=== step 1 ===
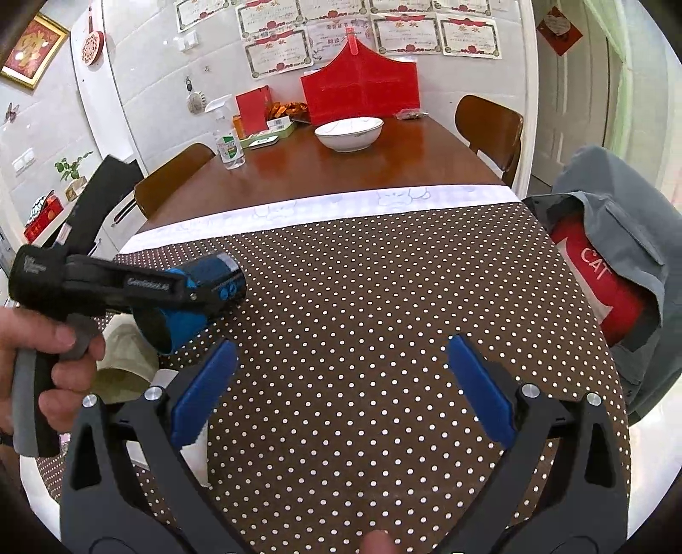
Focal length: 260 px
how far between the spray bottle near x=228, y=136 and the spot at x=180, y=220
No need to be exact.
roughly 300 millimeters

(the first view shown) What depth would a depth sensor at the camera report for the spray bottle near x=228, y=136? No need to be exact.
roughly 638 millimeters

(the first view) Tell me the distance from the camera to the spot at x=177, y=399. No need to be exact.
roughly 65 millimeters

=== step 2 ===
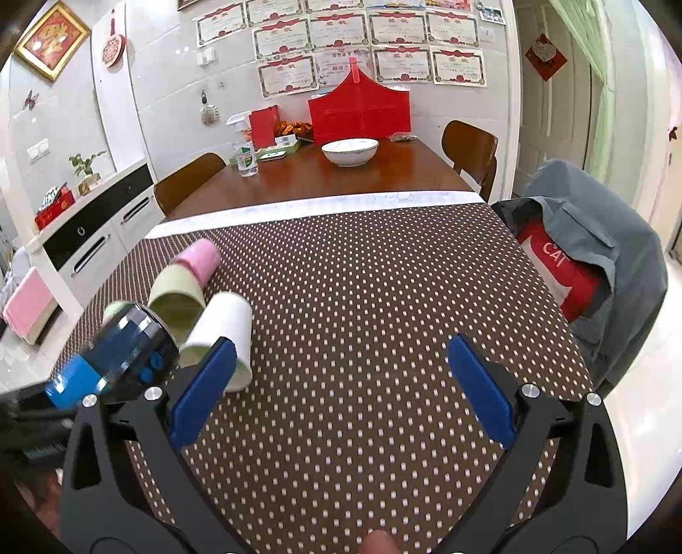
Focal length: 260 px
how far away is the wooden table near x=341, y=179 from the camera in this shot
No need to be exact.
roughly 655 millimeters

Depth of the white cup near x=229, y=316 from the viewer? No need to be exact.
roughly 245 millimeters

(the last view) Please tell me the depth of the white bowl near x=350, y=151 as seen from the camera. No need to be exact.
roughly 691 millimeters

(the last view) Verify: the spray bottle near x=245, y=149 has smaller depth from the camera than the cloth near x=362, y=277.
no

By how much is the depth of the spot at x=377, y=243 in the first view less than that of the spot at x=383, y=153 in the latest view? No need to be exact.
487 millimeters

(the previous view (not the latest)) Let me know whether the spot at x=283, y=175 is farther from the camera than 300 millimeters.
yes

